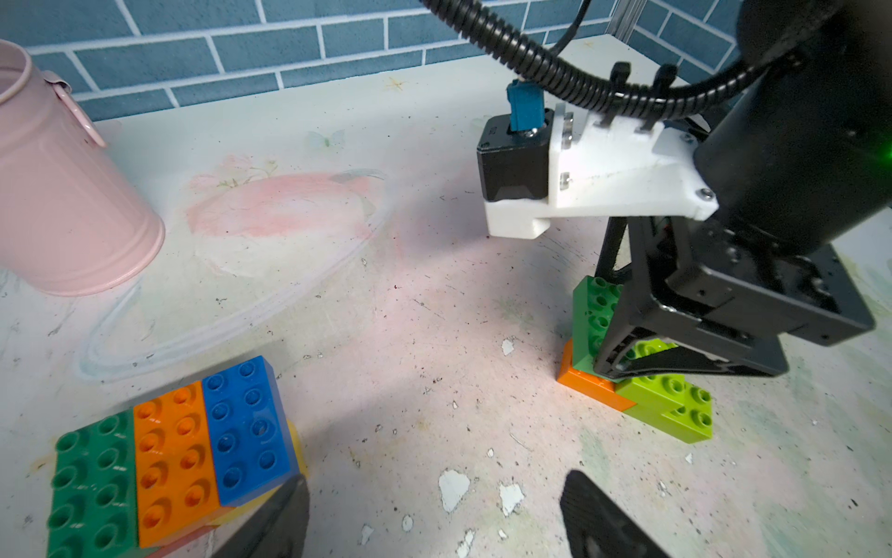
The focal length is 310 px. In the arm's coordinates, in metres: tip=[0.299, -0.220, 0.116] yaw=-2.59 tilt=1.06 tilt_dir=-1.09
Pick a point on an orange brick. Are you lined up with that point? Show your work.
Orange brick: pixel (178, 498)
Spot straight below the gripper: (415, 497)
Error right in the image ~ -0.112 m
Error up in the image ~ -0.001 m
Image right, in the arm's axes = (cos(yaw), sin(yaw)) = (cos(-2.59), sin(-2.59)) = (-0.852, -0.524)
Image up, in the arm's axes = (-sin(yaw), cos(yaw)) = (0.524, -0.852)
Move = error right * image right + error up * image up = -0.112 * (-0.852, -0.524) + (-0.001) * (0.524, -0.852) = (0.095, 0.060) m
Goal = tip + move = (0.299, -0.220) + (0.095, 0.060) = (0.394, -0.160) m
Distance to move = sqrt(0.095**2 + 0.060**2) = 0.112 m
Lined up (within 0.02 m)? 0.112 >= 0.02, so no
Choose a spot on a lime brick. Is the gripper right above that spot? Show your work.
Lime brick: pixel (685, 423)
Spot straight below the gripper: (415, 497)
Error right in the image ~ 0.173 m
Error up in the image ~ 0.038 m
Image right, in the arm's axes = (cos(yaw), sin(yaw)) = (cos(-2.59), sin(-2.59)) = (-0.852, -0.524)
Image up, in the arm's axes = (-sin(yaw), cos(yaw)) = (0.524, -0.852)
Move = error right * image right + error up * image up = 0.173 * (-0.852, -0.524) + 0.038 * (0.524, -0.852) = (-0.127, -0.123) m
Goal = tip + move = (0.299, -0.220) + (-0.127, -0.123) = (0.172, -0.343) m
Distance to move = sqrt((-0.127)**2 + (-0.123)**2) = 0.177 m
Lined up (within 0.02 m)? 0.177 >= 0.02, so no
